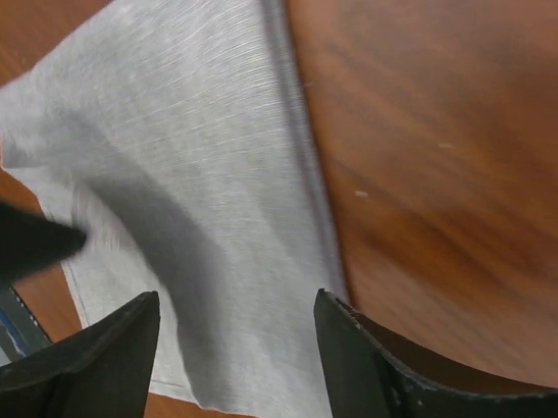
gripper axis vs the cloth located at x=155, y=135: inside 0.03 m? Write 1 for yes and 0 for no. 0
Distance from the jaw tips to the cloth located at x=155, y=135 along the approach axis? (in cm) 11.6 cm.
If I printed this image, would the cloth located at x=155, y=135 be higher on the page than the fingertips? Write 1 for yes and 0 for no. 1.
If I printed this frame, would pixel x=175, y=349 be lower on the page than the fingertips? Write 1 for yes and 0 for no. 1.
